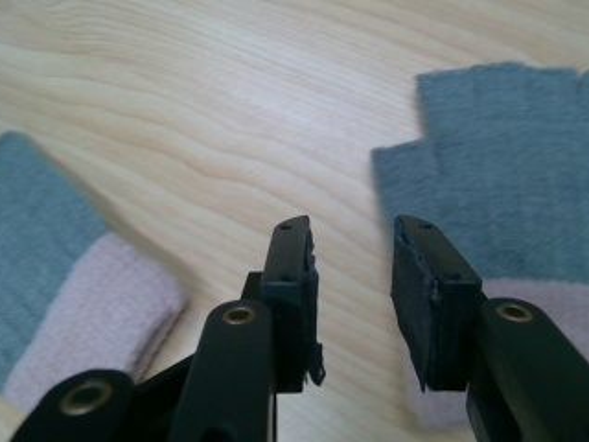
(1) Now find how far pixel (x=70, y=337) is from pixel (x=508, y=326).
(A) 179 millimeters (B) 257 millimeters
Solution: A
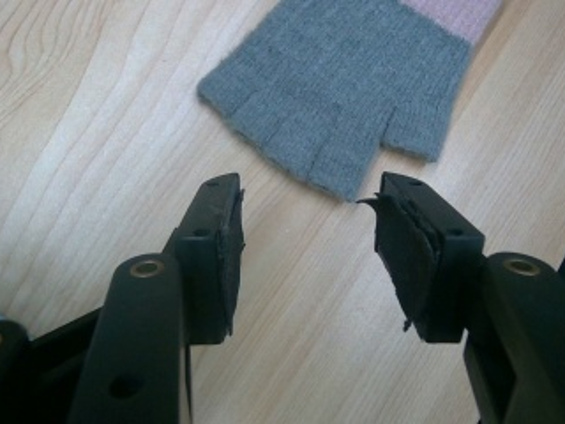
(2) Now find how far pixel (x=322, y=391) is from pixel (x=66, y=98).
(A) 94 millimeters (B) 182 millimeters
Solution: B
